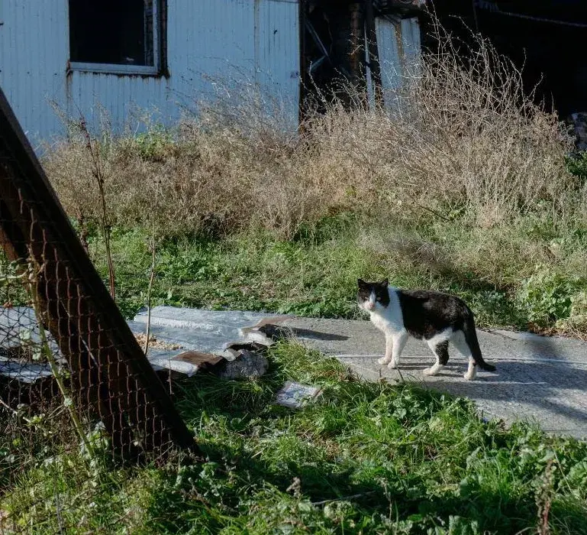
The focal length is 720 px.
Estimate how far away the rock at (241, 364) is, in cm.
466.0
